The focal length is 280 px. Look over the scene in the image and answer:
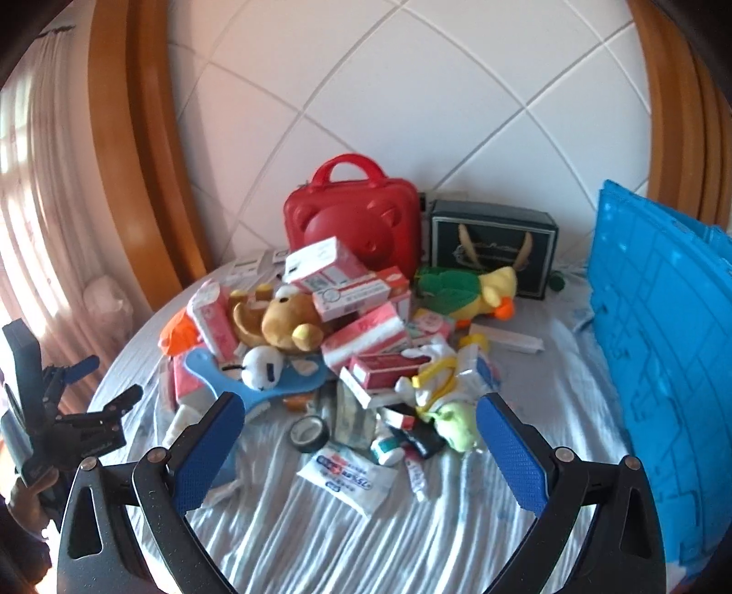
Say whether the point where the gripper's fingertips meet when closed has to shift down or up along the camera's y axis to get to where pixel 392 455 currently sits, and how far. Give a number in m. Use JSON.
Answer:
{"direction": "down", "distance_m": 0.134}

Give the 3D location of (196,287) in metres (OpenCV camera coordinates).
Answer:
(-0.513, -0.078, 0.782)

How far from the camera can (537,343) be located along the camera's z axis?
1.384 feet

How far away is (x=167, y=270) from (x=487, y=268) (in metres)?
1.03

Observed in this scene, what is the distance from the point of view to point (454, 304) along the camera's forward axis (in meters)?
0.45

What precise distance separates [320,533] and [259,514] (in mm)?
81

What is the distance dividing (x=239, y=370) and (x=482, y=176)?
718mm

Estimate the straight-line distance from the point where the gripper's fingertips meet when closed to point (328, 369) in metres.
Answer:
0.28

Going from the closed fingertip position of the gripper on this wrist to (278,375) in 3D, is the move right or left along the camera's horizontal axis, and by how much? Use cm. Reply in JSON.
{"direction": "left", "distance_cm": 11.3}

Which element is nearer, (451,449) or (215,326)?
(451,449)

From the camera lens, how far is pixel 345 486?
0.28 meters

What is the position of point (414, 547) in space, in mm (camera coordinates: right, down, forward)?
(60, 258, 225)

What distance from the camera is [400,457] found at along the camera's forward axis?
0.31m

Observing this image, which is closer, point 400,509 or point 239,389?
point 400,509

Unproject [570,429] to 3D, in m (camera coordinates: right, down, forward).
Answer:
(0.302, 0.170, 0.297)

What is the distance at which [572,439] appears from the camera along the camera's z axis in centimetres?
28.4

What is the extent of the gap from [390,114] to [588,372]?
2.351 ft

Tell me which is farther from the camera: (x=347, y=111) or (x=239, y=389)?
(x=347, y=111)

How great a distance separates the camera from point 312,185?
0.55 m

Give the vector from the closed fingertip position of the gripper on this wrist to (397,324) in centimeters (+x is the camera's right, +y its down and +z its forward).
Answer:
(4.7, -2.1, 23.4)

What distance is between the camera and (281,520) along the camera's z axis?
26.2cm

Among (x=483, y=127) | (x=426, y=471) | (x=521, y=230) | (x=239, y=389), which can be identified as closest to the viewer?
(x=426, y=471)

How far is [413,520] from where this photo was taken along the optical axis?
0.25 metres

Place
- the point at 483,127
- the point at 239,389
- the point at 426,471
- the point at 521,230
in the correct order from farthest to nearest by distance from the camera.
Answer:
1. the point at 483,127
2. the point at 521,230
3. the point at 239,389
4. the point at 426,471

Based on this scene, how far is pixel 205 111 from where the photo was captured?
24.59 inches

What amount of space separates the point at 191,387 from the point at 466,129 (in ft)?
2.68

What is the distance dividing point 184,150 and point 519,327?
3.619 feet
